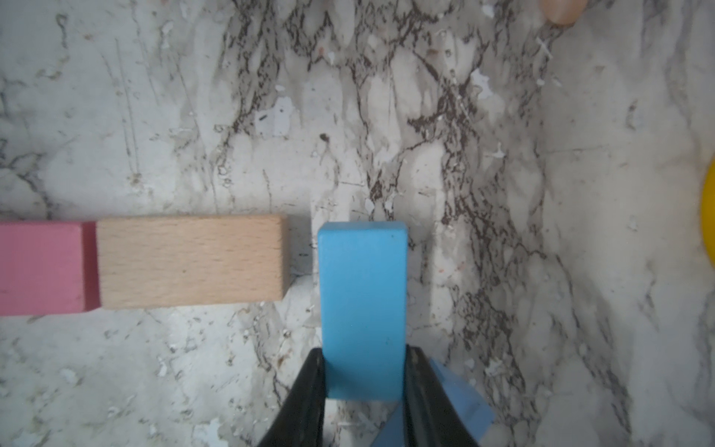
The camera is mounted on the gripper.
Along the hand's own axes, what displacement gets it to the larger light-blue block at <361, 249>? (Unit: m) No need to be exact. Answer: Relative to the jaws and in their own frame, the larger light-blue block at <361, 249> is 0.00m to the right, 0.04m up and 0.01m forward.
